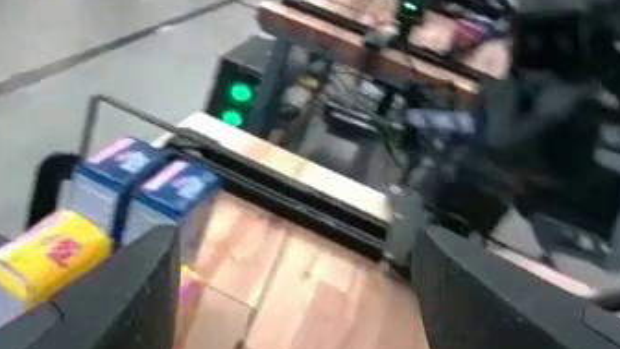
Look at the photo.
- What is the distance between the camera and the spot at pixel 11,23 in feet?
- ~10 feet
- Which of the spot at pixel 159,19 and the spot at pixel 565,69 is at the front, depth-wise?
- The spot at pixel 565,69
- Need depth of the spot at pixel 13,39 from the camera. (Unit: feet)
- ~10 feet
- Which one is less deep in the scene, the spot at pixel 541,67 or the spot at pixel 166,37?
- The spot at pixel 541,67
- Please compute the straight-line distance between the spot at pixel 565,69 and the spot at pixel 159,19. (Unit: feet)
- ~13 feet
